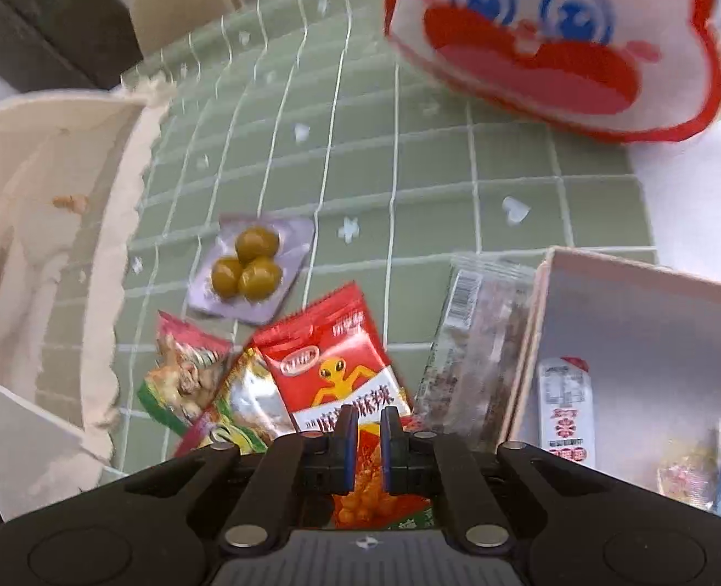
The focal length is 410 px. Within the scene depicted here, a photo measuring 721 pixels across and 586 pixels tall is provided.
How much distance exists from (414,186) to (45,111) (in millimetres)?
441

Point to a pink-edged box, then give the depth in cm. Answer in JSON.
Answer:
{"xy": [664, 365], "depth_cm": 15.1}

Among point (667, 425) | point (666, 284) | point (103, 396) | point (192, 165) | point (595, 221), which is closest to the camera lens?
point (666, 284)

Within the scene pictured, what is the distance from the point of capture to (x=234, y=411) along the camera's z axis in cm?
21.0

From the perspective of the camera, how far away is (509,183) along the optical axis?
21.9 cm

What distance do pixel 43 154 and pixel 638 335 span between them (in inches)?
20.87

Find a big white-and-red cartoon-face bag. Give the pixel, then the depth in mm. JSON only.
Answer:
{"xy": [554, 41], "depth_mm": 157}

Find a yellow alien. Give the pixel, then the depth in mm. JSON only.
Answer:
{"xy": [334, 376], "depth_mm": 197}

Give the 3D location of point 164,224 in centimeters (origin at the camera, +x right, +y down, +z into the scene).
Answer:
(-16.7, -6.1, 32.0)

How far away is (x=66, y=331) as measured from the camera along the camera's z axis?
0.329 m

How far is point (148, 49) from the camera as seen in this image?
830mm

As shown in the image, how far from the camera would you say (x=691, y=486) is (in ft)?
0.381

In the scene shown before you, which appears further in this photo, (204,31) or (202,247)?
(204,31)

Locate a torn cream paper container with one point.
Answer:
(22, 211)

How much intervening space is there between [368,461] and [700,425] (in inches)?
6.40

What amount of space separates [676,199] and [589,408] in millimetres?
134

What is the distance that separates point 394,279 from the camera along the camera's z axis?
0.222 m

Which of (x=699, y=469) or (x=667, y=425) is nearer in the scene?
(x=699, y=469)

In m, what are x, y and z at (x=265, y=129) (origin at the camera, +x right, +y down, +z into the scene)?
(-0.078, -0.136, 0.315)

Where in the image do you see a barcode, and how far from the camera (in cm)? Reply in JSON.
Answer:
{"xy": [462, 300], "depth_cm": 20.2}

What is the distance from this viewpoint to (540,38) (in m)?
0.161

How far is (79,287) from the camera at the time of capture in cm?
34.4
